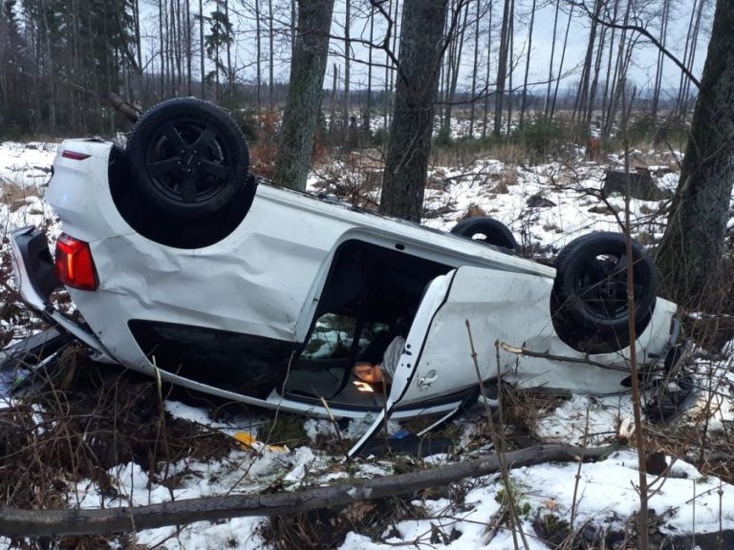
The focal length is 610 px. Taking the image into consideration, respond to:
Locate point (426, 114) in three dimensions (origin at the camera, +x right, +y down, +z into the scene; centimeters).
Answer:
(59, -160, 606)

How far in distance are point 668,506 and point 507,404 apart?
3.59 ft

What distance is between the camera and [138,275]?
2.87 metres

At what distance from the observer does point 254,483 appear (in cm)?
292

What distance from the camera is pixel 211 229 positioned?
9.77ft

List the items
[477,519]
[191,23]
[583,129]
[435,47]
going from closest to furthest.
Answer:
1. [477,519]
2. [435,47]
3. [583,129]
4. [191,23]

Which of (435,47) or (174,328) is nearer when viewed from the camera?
(174,328)

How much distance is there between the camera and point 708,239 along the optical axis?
5.44 meters

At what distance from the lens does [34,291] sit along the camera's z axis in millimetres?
3017

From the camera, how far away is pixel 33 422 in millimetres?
2875

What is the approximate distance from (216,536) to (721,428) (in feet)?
9.40

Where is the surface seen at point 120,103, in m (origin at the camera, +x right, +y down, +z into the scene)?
(-1.33, -0.93, 3.27)

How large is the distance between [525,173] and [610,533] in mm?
10708

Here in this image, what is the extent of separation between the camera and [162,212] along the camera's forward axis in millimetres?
2879

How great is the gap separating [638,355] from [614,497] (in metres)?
1.44

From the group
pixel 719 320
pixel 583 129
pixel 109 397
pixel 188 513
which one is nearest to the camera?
pixel 188 513

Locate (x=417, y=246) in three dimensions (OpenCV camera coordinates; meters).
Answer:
(0.27, -0.15, 3.28)

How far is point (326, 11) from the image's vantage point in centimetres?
711

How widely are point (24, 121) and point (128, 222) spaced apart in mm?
32320

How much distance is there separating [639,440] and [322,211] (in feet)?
6.86

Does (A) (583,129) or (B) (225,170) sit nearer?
(B) (225,170)

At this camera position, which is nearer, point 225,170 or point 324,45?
point 225,170

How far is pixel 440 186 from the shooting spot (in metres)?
10.9
